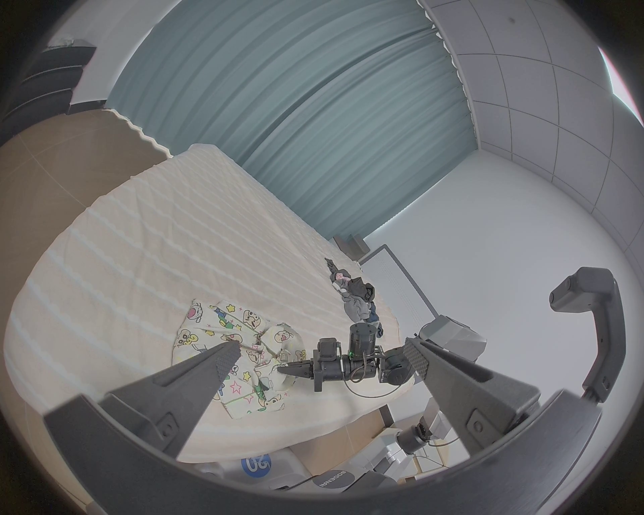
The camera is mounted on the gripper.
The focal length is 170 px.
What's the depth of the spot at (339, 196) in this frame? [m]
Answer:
~1.844 m
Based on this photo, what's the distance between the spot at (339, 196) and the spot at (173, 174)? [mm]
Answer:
~1582 mm
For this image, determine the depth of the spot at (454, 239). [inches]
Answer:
~62.0 in
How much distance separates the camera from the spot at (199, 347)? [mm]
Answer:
~273 mm
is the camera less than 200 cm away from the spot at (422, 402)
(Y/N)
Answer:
Y
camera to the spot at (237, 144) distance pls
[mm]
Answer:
~1247 mm
